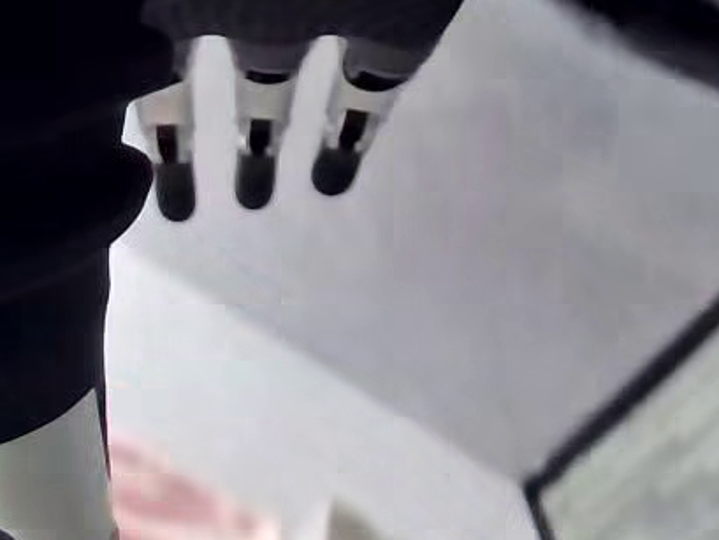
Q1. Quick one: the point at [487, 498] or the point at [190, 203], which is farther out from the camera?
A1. point at [487, 498]

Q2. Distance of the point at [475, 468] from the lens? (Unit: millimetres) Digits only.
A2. 1315

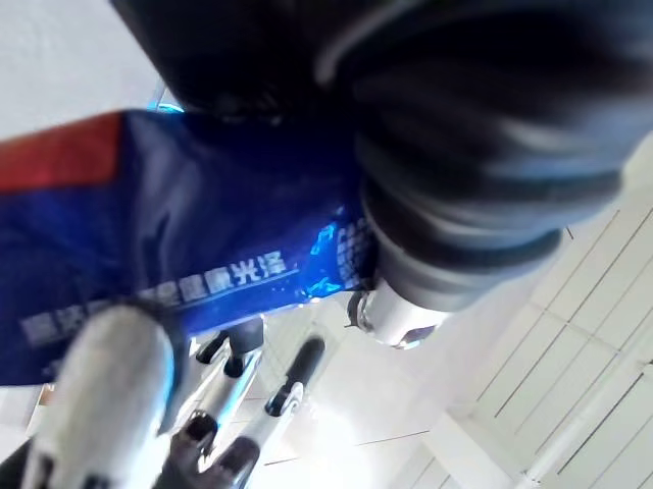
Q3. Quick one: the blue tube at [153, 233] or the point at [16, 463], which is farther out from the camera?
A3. point at [16, 463]

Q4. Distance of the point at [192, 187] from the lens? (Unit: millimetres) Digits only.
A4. 71

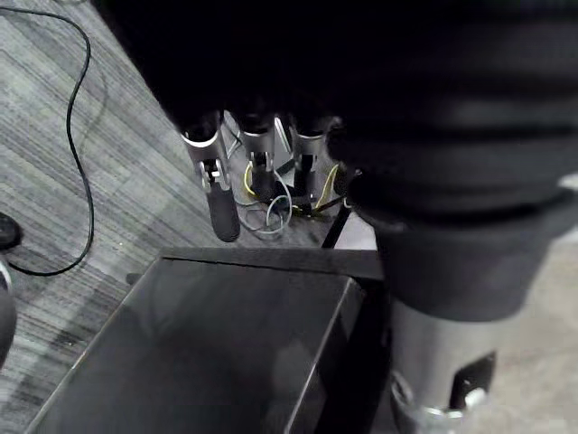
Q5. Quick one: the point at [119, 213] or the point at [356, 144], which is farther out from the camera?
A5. point at [119, 213]

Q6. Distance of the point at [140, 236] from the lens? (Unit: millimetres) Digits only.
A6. 599

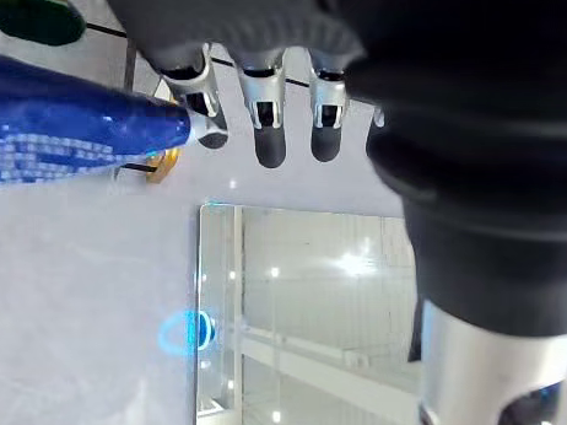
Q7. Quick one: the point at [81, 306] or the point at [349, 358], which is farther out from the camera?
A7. point at [349, 358]

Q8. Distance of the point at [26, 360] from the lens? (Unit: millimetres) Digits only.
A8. 376

